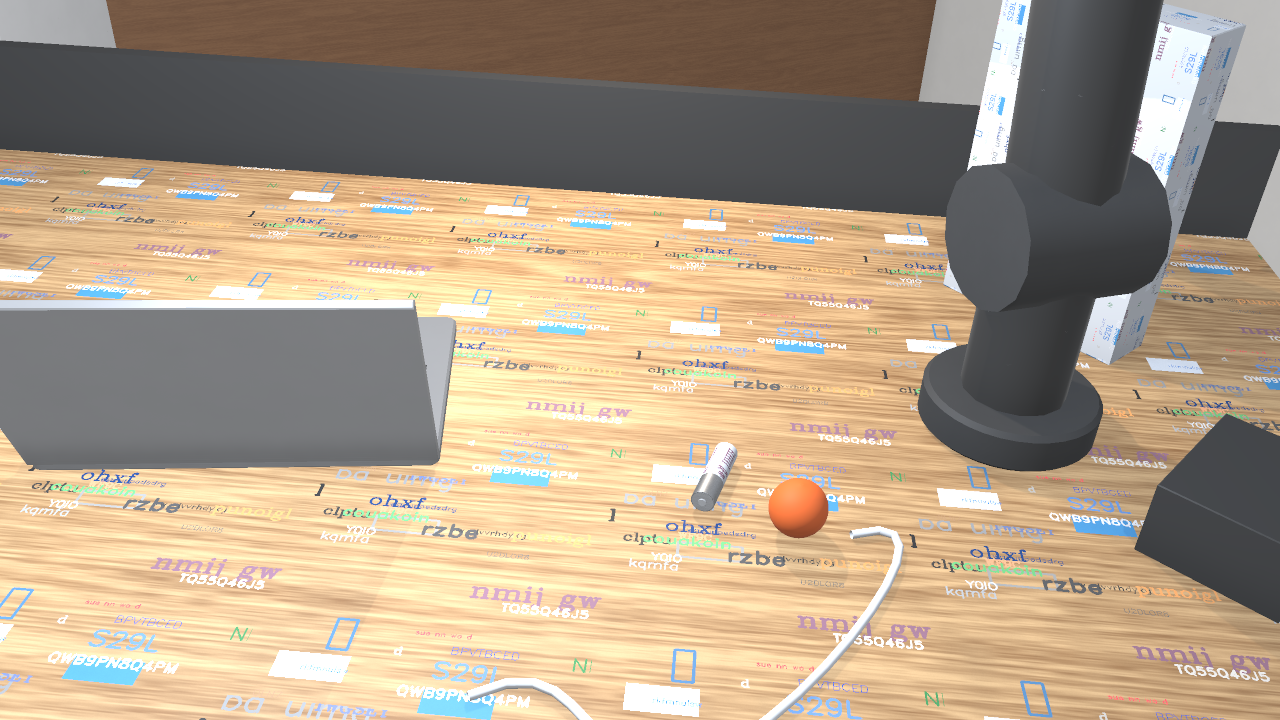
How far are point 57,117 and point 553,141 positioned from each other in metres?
0.589

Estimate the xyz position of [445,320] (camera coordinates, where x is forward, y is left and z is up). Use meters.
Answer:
(1.030, 0.176, 0.036)

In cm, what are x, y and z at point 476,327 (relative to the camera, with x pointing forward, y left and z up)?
(104.5, 15.0, 3.0)

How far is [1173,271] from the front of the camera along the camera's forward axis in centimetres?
119.0

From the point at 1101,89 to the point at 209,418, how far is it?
2.151 feet

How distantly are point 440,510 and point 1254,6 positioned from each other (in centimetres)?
298.9

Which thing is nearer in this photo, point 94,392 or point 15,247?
point 94,392

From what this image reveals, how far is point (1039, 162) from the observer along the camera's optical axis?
802 millimetres

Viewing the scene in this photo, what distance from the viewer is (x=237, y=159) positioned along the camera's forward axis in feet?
4.420

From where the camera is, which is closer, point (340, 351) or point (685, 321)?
point (340, 351)

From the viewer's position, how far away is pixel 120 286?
1083mm

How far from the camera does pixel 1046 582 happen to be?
0.791 metres

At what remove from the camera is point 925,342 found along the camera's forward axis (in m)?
1.052

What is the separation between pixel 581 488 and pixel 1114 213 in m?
0.433

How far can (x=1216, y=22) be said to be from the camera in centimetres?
89.9

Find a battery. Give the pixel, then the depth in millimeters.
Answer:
[714, 477], 846 millimeters

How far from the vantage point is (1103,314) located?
101.7 centimetres

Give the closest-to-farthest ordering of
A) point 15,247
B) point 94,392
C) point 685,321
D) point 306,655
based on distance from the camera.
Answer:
1. point 306,655
2. point 94,392
3. point 685,321
4. point 15,247
